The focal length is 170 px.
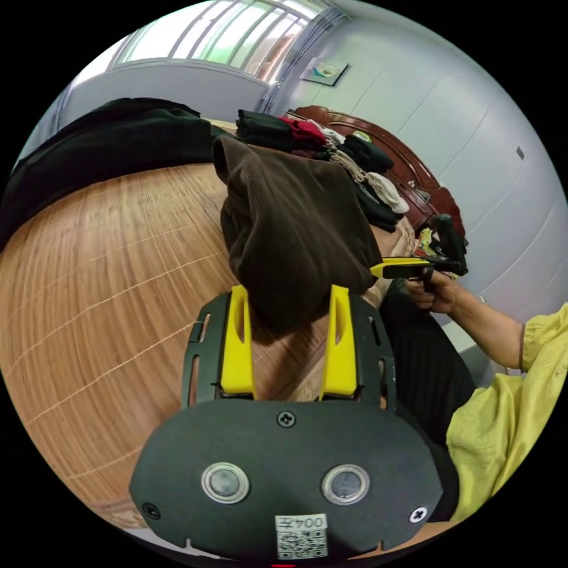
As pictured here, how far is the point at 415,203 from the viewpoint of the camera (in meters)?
1.050

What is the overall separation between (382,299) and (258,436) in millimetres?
434

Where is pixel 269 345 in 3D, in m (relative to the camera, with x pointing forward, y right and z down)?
(0.178, -0.018, 0.061)

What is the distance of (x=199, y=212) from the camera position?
0.246 meters

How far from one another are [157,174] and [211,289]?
33.9cm

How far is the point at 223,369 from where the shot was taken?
0.068 metres

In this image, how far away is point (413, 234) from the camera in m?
1.086

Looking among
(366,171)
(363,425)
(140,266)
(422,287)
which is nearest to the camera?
(363,425)

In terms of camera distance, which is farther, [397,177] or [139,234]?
[397,177]

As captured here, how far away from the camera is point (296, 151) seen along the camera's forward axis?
908mm

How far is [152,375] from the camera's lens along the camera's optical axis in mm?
109

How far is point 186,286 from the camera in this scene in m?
0.173

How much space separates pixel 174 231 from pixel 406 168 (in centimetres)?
185.5

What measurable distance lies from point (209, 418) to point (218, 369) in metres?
0.025

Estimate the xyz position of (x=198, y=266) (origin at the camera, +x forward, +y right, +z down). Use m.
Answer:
(0.193, -0.110, -0.030)

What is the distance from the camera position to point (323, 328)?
0.225 meters

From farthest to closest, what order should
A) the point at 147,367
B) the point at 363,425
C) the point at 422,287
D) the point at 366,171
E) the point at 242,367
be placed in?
1. the point at 366,171
2. the point at 422,287
3. the point at 147,367
4. the point at 242,367
5. the point at 363,425

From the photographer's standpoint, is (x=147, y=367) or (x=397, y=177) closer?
(x=147, y=367)

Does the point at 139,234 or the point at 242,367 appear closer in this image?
the point at 242,367

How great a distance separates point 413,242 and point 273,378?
142.8 centimetres

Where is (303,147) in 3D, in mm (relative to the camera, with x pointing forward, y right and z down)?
(890, 120, -964)

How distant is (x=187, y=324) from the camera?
0.498 ft

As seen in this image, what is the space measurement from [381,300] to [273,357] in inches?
12.87
